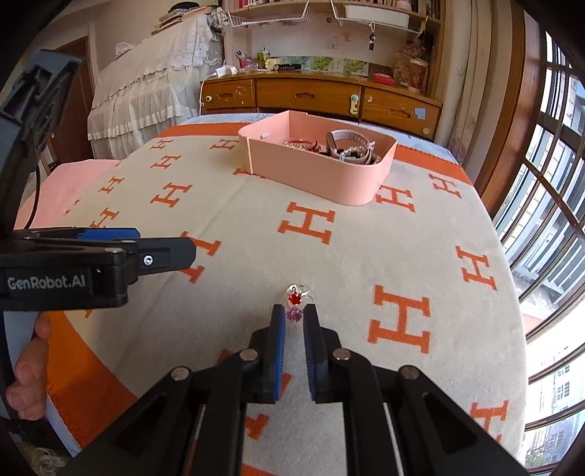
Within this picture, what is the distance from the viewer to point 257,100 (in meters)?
0.896

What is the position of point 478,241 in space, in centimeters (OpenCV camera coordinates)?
(20.6, -1.2, 18.7)

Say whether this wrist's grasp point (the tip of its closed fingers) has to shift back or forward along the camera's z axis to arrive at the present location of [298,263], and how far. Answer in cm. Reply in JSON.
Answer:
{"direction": "forward", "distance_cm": 4.1}

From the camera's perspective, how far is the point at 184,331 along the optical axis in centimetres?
13.2

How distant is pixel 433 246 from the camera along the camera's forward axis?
0.182 meters

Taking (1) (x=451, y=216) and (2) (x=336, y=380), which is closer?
(2) (x=336, y=380)

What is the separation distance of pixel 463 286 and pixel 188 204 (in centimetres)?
28.5

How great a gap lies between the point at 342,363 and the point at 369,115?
3.245 feet

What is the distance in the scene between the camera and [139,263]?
0.087 meters

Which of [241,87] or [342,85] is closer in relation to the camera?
[342,85]

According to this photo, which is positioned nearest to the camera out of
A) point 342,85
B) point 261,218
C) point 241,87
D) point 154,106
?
point 261,218

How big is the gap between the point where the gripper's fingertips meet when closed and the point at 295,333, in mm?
15

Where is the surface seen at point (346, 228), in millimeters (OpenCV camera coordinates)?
(47, -22, 196)

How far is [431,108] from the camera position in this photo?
63.6 cm

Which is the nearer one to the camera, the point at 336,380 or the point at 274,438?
the point at 336,380

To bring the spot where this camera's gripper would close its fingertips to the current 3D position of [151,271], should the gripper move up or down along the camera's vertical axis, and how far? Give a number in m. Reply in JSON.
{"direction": "up", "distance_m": 0.027}

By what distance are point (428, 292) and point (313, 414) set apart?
0.122 metres

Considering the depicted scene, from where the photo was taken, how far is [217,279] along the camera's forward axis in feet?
0.527

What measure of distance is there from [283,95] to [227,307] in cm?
102.5

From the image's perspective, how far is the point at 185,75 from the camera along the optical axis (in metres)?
0.870

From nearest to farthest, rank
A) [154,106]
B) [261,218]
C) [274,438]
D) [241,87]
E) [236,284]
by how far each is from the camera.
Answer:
[274,438], [236,284], [261,218], [241,87], [154,106]

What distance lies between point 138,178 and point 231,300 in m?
0.285

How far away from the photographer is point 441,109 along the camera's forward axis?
0.615 meters

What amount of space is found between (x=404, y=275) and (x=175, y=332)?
0.576ft

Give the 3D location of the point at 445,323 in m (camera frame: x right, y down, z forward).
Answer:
(0.113, 0.052, 0.133)

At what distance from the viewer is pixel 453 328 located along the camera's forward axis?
12.8 centimetres

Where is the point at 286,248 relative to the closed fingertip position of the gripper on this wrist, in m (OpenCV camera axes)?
(-0.007, -0.039, 0.051)
